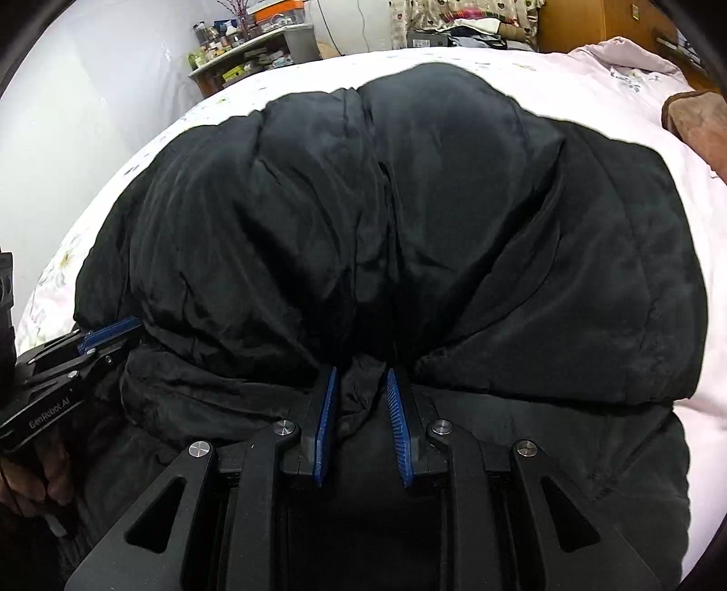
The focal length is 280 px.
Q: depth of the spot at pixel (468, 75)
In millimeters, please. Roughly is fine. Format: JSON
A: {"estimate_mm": 111}
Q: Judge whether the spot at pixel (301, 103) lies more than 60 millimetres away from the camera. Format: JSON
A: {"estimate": true}
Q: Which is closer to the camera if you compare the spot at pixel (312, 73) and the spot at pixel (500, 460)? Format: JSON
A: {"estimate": "spot at pixel (500, 460)"}
